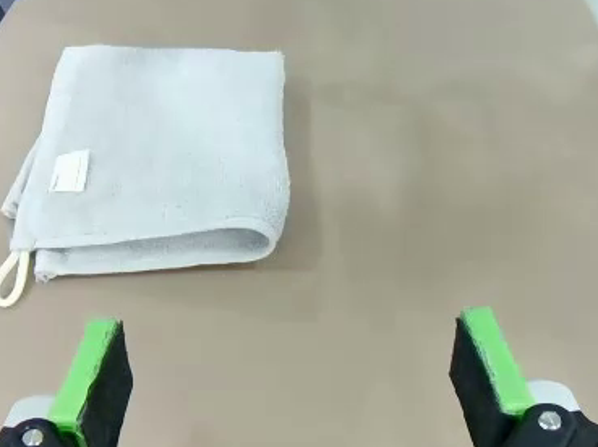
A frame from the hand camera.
depth reading for the surface at column 574, row 323 ... 0.35 metres
the surface at column 499, row 400 range from camera ... 0.10 metres
camera range to the surface at column 240, row 344 ... 0.33 metres
depth of the surface at column 355, row 183 ... 0.40 metres
the surface at column 386, row 334 distance to camera ... 0.34 metres
depth reading for the surface at column 253, row 136 ... 0.40 metres
depth reading for the surface at column 358, row 68 ... 0.47 metres
